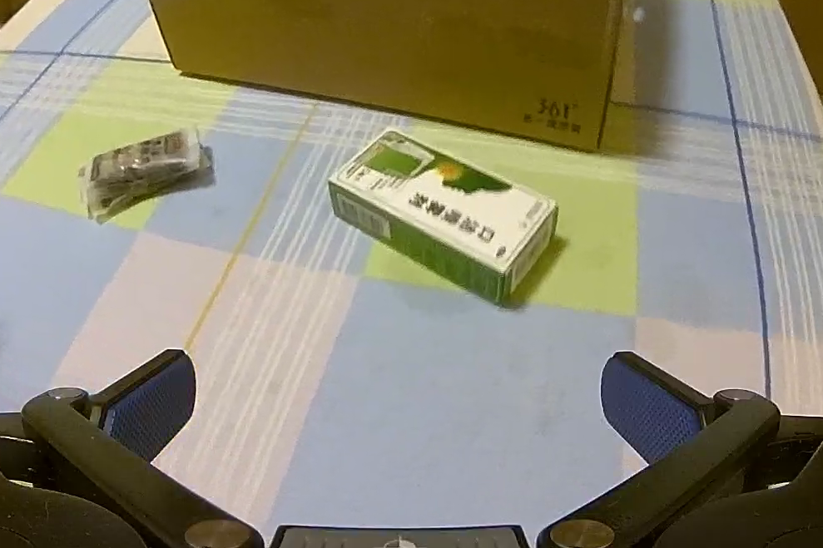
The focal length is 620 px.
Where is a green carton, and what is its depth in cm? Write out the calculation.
Location: (442, 214)
Opposite edges: (343, 166), (539, 259)
Size in pixels = sqrt((539 - 343)**2 + (259 - 166)**2) = 217 px
Physical size ~ 11.9 cm
Distance = focal length * physical size / size in pixels = 620 * 11.9 / 217 = 34.0 cm
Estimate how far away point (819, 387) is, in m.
0.259
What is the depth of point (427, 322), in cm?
31.2
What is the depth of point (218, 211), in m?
0.374
